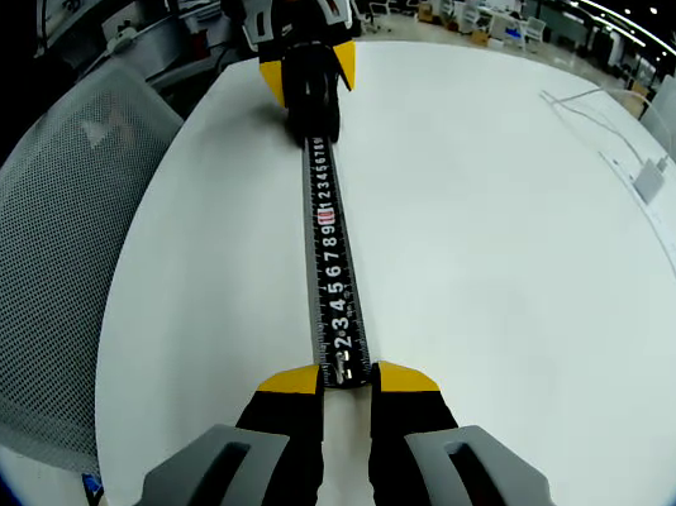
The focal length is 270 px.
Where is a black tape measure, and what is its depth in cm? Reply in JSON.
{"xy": [343, 359], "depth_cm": 11.7}
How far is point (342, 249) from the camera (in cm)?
15.6
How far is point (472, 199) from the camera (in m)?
0.18
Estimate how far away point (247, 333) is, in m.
0.13
